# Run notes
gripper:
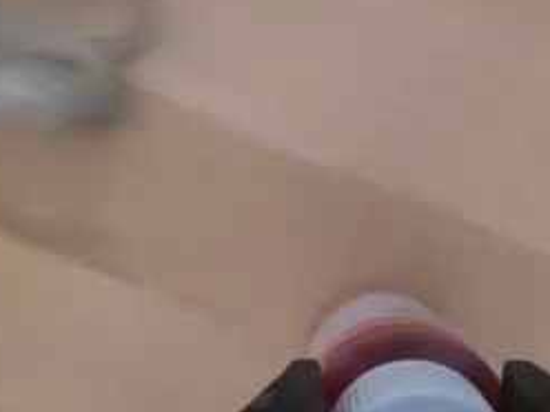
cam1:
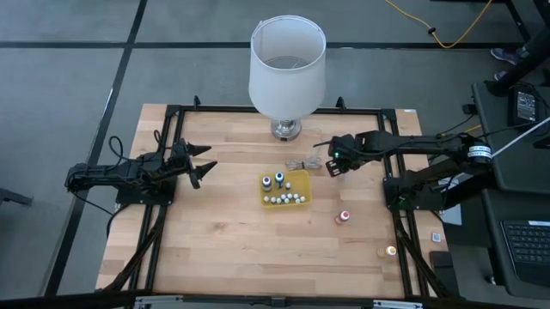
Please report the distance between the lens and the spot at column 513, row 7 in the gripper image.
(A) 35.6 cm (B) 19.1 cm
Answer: (B)
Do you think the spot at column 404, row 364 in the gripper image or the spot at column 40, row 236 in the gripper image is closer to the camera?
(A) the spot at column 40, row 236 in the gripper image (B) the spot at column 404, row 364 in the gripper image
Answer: (B)
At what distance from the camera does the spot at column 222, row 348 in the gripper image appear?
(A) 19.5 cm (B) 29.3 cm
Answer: (A)
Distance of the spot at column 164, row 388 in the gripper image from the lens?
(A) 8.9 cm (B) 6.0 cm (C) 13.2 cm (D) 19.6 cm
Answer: (D)
